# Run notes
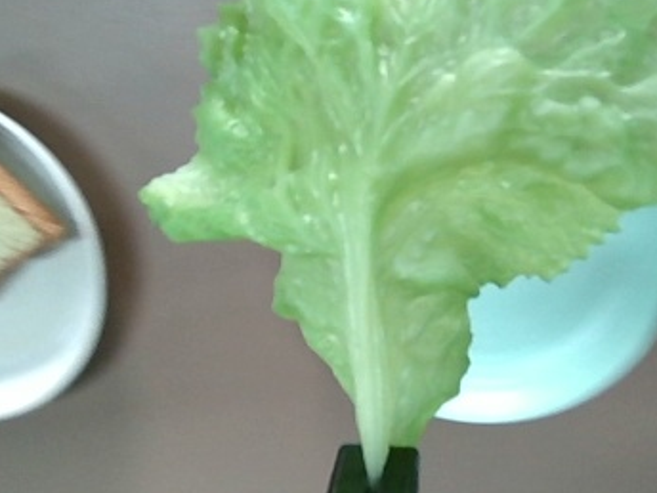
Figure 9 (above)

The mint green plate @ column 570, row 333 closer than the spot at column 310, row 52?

no

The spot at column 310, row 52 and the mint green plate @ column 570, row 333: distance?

approximately 29.3 cm

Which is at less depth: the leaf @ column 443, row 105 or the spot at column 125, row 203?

the leaf @ column 443, row 105

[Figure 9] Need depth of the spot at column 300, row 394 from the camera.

approximately 45.0 cm

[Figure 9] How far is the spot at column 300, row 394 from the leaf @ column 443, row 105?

approximately 32.9 cm

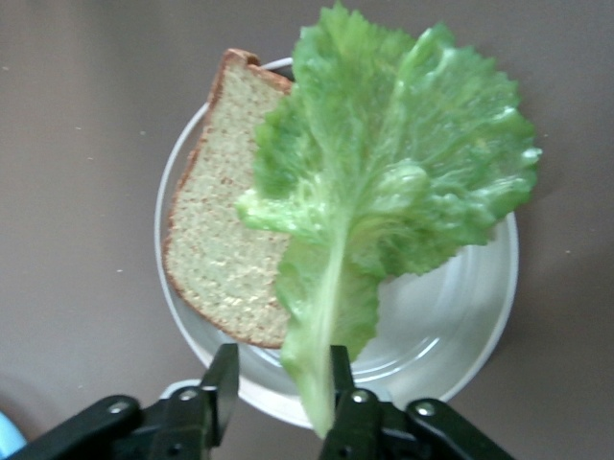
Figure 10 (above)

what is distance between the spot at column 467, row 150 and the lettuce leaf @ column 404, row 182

approximately 3.0 cm

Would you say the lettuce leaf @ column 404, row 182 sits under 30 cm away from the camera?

yes

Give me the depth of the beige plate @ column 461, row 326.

approximately 18.0 cm

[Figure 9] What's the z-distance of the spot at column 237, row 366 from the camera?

approximately 45.3 cm

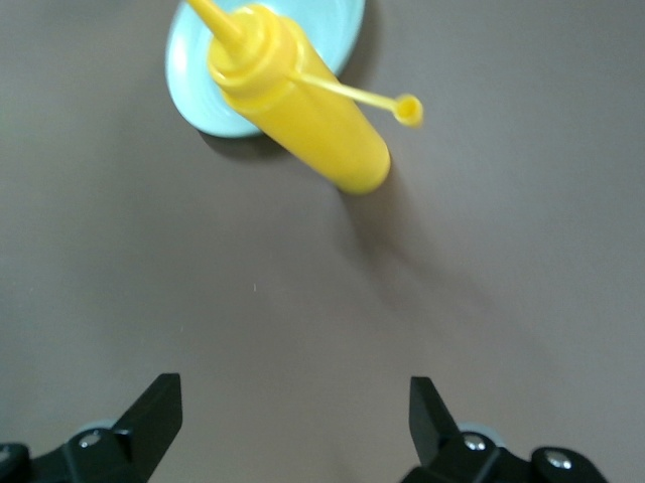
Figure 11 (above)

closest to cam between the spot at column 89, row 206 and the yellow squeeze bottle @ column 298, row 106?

the yellow squeeze bottle @ column 298, row 106

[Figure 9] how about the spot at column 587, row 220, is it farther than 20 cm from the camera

no

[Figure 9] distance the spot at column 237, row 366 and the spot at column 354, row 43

approximately 33.4 cm

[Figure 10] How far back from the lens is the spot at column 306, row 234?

approximately 17.1 cm

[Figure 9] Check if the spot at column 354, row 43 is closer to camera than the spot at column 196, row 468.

yes

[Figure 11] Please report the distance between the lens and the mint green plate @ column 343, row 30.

approximately 30.4 cm

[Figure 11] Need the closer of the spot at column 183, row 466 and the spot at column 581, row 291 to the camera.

the spot at column 581, row 291

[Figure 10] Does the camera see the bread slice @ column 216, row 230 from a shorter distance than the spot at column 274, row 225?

no

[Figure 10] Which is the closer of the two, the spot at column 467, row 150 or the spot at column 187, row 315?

the spot at column 467, row 150

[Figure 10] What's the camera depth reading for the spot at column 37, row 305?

approximately 32.8 cm

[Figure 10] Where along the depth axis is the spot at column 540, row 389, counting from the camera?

approximately 18.8 cm

